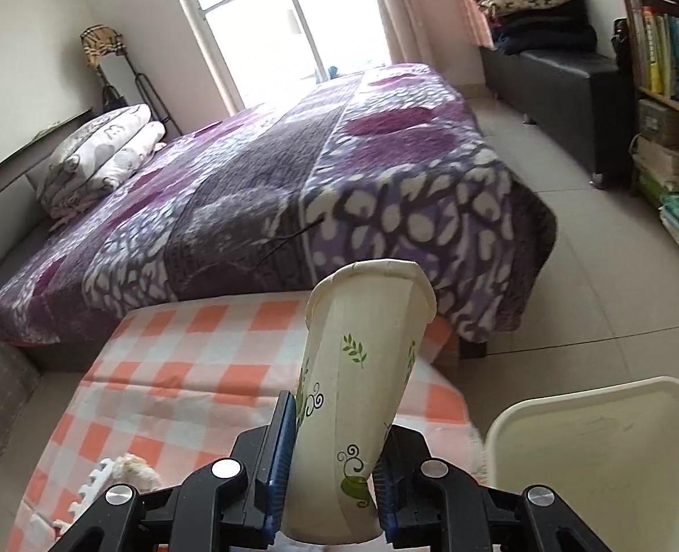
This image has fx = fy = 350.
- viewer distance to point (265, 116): 1.247 m
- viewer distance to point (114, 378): 0.433 m
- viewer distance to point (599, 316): 0.571 m
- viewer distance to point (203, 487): 0.062 m
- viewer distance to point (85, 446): 0.354 m
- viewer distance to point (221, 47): 2.086 m
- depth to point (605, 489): 0.299 m
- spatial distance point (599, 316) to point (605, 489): 0.379 m
